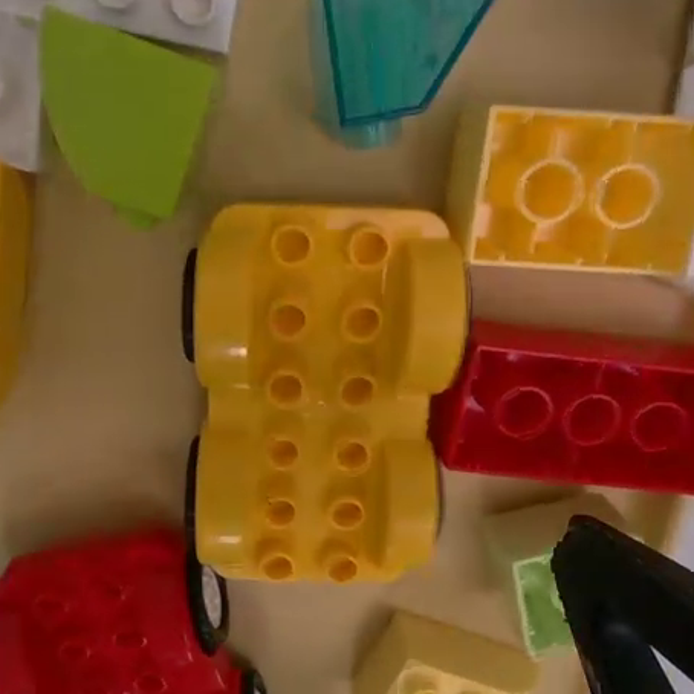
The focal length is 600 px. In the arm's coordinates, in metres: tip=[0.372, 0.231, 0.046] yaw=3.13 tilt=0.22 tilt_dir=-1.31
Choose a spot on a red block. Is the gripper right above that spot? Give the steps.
Red block: pixel (587, 421)
Going straight down, the gripper lands at: (278, 431)
Gap right in the picture ≈ 0.073 m
Gap up in the picture ≈ 0.002 m
Picture right, in the arm's axes = (cos(yaw), sin(yaw)) = (cos(3.13), sin(3.13)) = (-1.000, 0.012)
Picture up, in the arm's axes = (-sin(yaw), cos(yaw)) = (-0.012, -1.000)
Move = gap right × picture right + gap up × picture up = 0.073 × (-1.000, 0.012) + 0.002 × (-0.012, -1.000) = (-0.073, -0.001) m
Target = tip + move = (0.372, 0.231) + (-0.073, -0.001) = (0.299, 0.230) m
Distance to move = √((-0.073)² + (-0.001)²) = 0.073 m
Lined up (within 0.02 m)? 0.073 ≥ 0.02, so no
